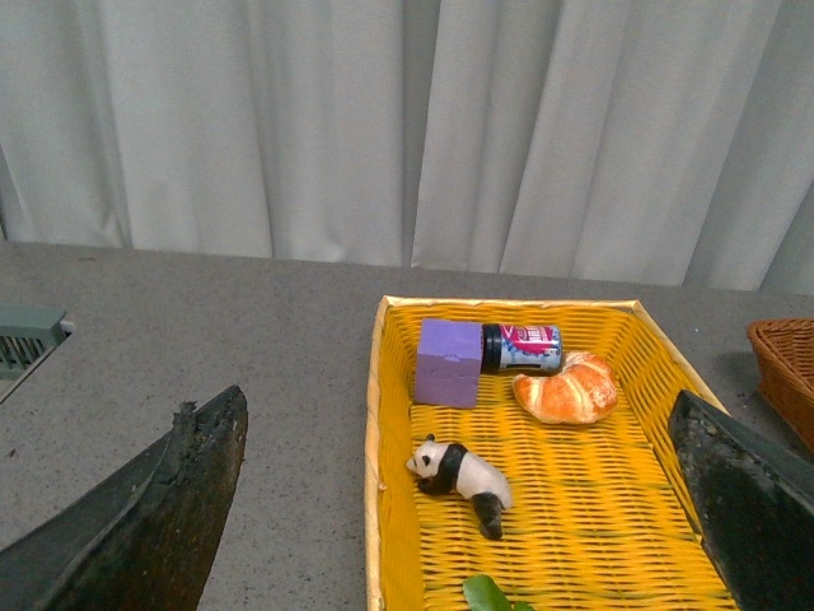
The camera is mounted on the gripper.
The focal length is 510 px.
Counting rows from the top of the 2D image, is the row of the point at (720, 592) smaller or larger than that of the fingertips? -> The row number is larger for the point at (720, 592).
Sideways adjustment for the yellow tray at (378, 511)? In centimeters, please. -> Estimate: 2.8 cm left.
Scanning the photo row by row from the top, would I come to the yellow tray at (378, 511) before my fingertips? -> No.
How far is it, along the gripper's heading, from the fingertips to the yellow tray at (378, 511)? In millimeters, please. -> It's 136 mm.
